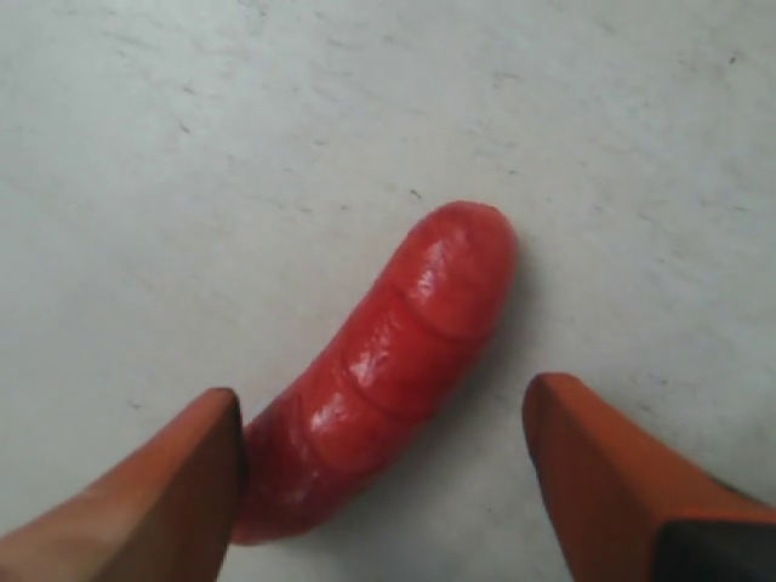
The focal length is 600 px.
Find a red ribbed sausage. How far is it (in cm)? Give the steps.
Location: (388, 363)
Edge pixels: (237, 543), (507, 220)
Apparent size = √((507 - 237)² + (543 - 220)²) = 421 px
True size ≈ 8.9 cm
Distance from the camera = focal length · true size / apparent size = 600 · 8.9 / 421 = 12.7 cm
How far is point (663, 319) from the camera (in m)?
0.142
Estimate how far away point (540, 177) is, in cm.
14.3
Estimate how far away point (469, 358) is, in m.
0.125
